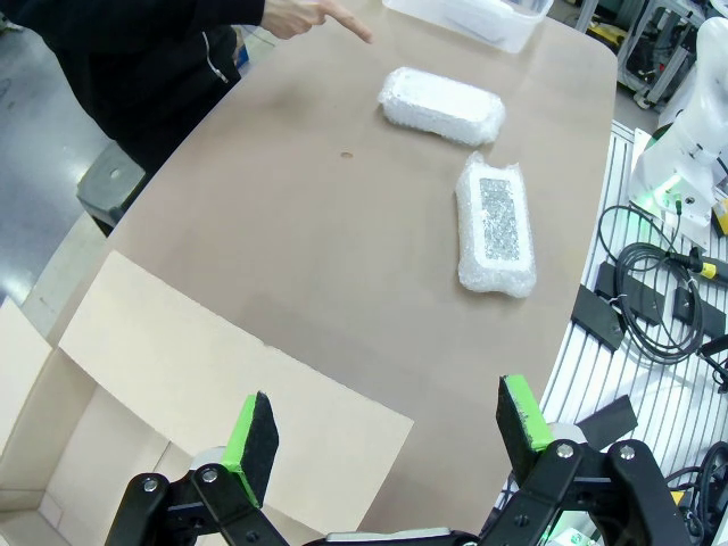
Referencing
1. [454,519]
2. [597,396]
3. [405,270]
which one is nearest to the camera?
[454,519]

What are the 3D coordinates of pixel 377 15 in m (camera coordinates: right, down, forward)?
(0.012, -0.537, 0.675)

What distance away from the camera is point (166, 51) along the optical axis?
486 millimetres

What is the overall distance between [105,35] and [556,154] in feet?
2.199

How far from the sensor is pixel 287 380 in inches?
13.12

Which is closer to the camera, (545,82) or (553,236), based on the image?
(553,236)

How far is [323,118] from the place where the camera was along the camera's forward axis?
0.569m

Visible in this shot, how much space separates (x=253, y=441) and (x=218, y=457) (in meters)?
0.015

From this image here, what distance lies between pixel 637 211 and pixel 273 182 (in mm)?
704

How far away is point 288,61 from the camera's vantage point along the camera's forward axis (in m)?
0.613

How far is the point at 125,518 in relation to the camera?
0.074m

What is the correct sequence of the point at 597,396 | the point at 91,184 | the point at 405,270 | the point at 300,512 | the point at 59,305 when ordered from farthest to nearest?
the point at 59,305, the point at 91,184, the point at 597,396, the point at 405,270, the point at 300,512

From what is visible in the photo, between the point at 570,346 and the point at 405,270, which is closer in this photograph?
the point at 405,270

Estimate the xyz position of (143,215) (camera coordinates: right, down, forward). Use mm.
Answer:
(-314, -104, 502)

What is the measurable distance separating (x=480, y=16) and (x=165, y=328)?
2.293 feet

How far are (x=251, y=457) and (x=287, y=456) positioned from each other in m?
0.225

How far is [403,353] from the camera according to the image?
461mm

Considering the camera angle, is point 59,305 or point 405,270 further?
point 59,305

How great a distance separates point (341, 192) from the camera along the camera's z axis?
20.71 inches

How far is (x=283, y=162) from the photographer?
53.9 centimetres

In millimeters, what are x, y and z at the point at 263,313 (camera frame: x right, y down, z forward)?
(-125, 26, 465)

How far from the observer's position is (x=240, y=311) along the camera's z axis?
0.464 metres

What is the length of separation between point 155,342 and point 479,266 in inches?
13.55
